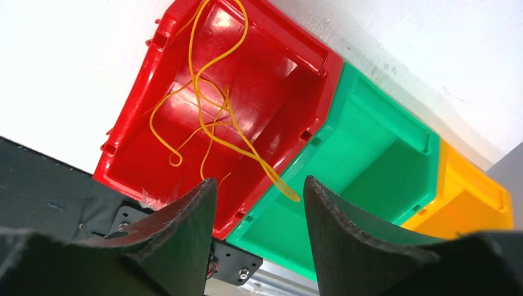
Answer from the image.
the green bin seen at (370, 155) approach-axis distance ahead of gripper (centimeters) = 9.6
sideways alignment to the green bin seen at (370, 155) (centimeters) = 11.7 to the right
